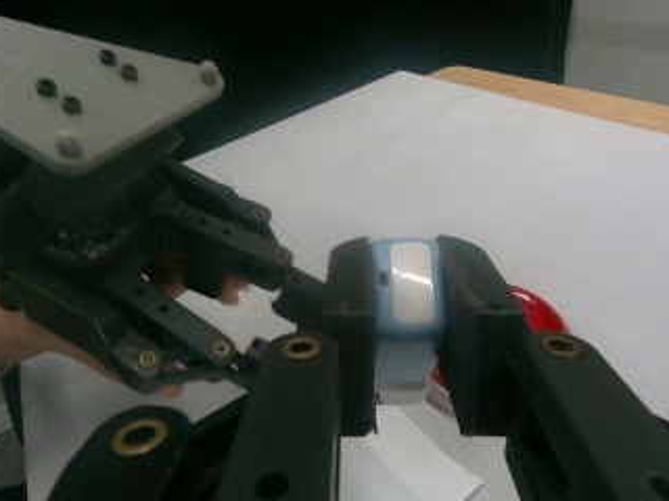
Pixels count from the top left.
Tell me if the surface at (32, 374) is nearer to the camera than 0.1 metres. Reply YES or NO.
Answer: NO
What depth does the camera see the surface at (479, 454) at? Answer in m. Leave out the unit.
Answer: 0.197
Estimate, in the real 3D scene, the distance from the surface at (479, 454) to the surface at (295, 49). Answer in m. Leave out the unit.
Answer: 0.673
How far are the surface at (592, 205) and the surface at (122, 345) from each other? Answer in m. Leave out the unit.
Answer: 0.307
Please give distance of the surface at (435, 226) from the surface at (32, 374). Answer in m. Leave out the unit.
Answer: 0.284
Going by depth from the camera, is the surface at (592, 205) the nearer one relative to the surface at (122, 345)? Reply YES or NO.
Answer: NO
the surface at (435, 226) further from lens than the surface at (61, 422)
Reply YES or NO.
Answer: YES
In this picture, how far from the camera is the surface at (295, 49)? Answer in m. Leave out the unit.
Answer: 0.717
